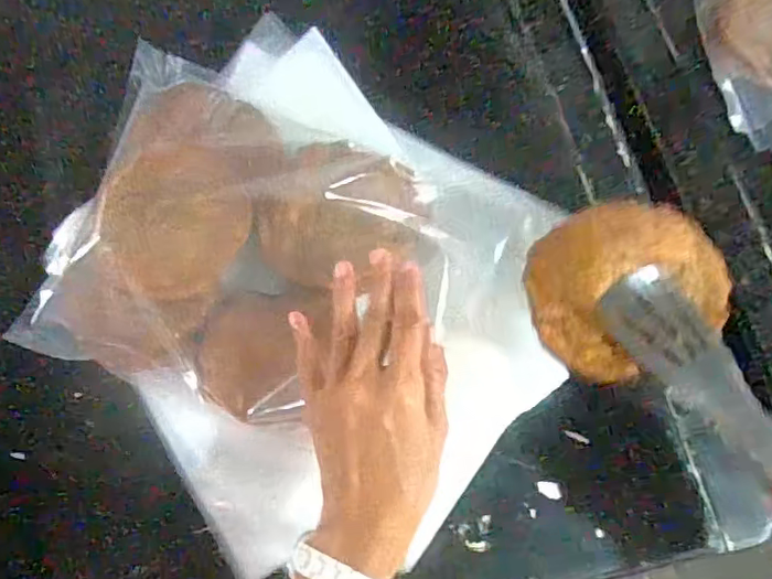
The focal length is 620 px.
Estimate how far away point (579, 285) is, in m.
0.320
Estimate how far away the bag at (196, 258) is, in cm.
41.9
